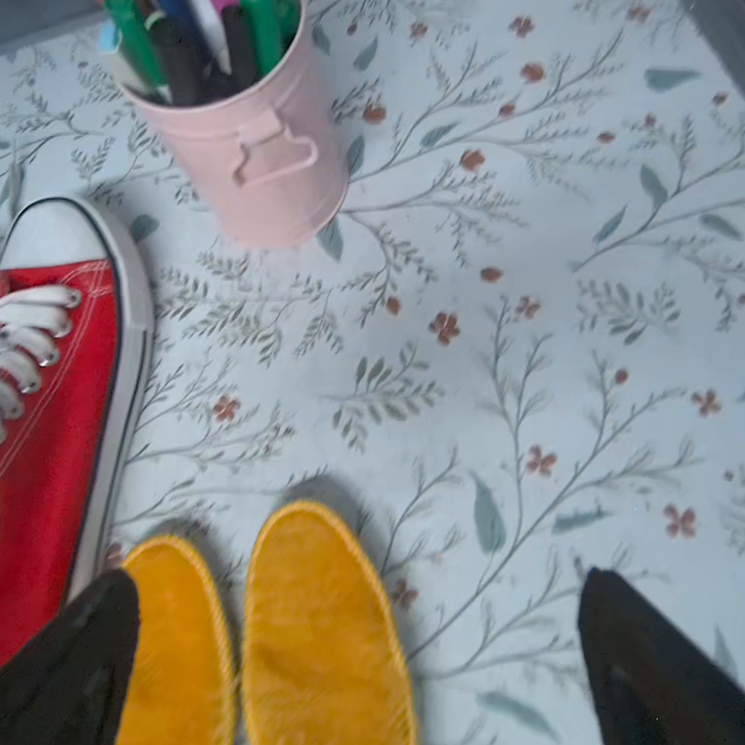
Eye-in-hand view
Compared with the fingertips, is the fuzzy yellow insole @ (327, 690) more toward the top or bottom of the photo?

Bottom.

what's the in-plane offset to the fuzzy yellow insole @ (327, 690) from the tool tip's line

Left 0.016 meters; down 0.147 meters.

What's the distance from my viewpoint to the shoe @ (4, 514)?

0.233 meters.

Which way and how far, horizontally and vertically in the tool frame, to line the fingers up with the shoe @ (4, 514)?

Left 0.163 meters; down 0.095 meters.

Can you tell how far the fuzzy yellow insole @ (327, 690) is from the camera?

0.220 meters.

